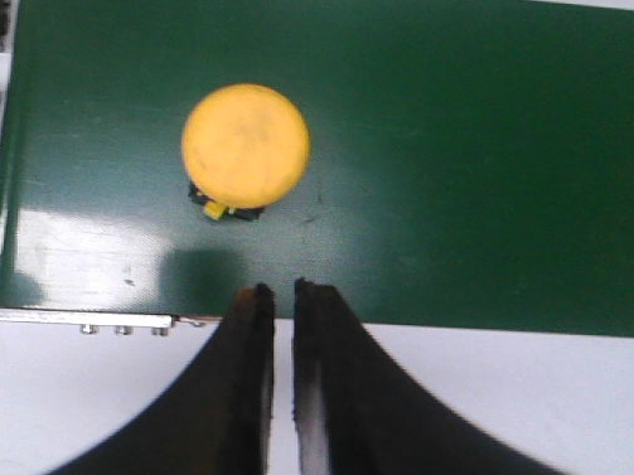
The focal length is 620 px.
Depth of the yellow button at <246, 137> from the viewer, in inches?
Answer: It's 7 inches away.
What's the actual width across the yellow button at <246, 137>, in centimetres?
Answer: It's about 4 centimetres across.
